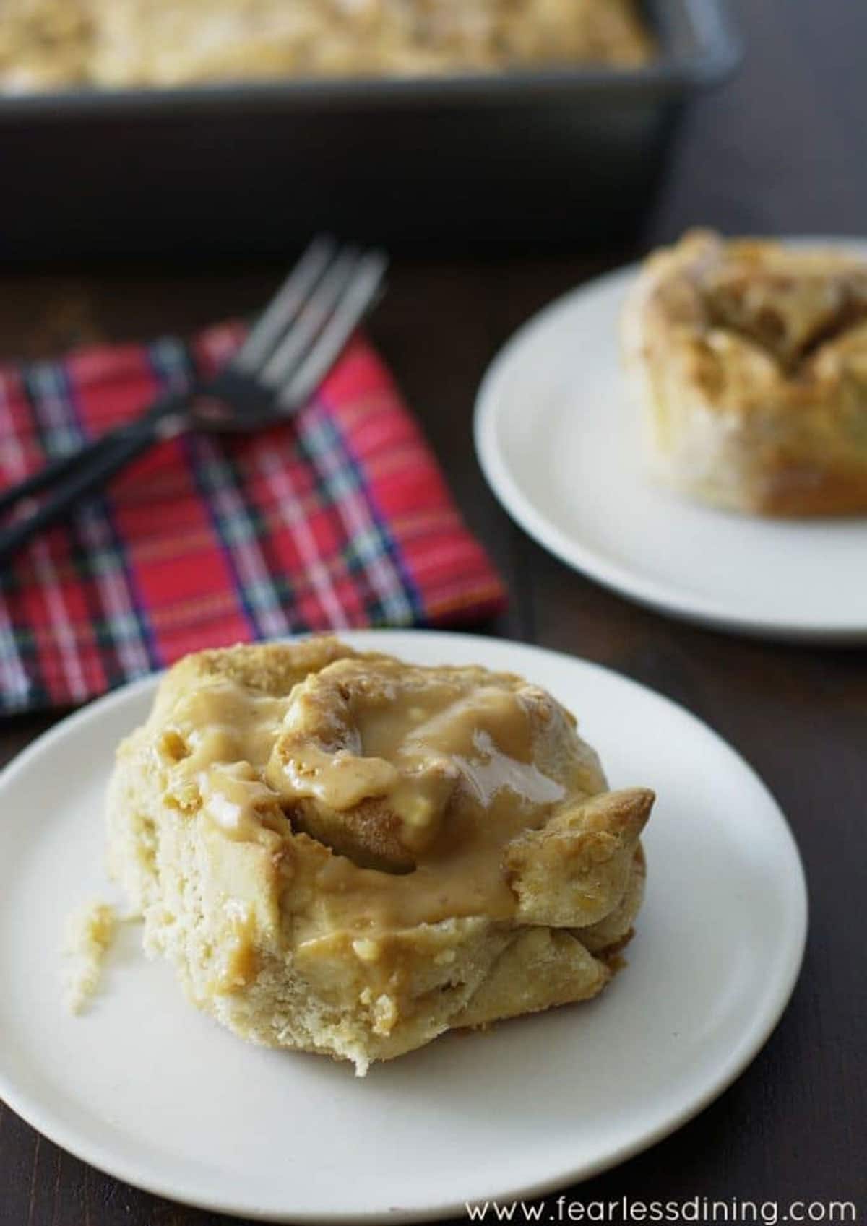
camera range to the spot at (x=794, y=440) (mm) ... 507
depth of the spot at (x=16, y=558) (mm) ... 518
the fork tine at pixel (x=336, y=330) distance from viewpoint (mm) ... 582
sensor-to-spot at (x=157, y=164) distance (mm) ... 591
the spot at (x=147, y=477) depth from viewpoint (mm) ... 547
